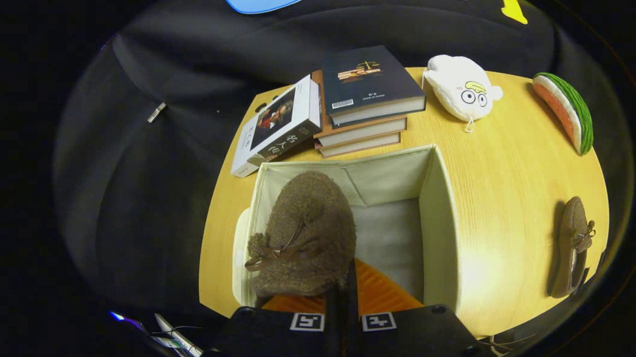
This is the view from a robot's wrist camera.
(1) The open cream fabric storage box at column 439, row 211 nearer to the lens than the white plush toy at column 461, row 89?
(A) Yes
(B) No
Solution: A
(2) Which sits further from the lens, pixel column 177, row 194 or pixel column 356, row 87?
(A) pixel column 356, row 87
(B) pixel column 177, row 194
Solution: B
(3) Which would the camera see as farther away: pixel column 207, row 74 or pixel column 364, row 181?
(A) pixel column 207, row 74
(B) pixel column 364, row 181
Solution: A
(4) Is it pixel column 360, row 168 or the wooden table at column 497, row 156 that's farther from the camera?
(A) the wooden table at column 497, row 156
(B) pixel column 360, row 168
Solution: A
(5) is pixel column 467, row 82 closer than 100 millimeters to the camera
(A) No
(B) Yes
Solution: A
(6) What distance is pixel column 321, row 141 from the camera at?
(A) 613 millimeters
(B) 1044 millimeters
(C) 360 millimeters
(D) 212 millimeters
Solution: C
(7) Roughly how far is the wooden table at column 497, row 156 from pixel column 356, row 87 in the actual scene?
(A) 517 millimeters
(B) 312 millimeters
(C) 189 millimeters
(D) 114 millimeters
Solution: B
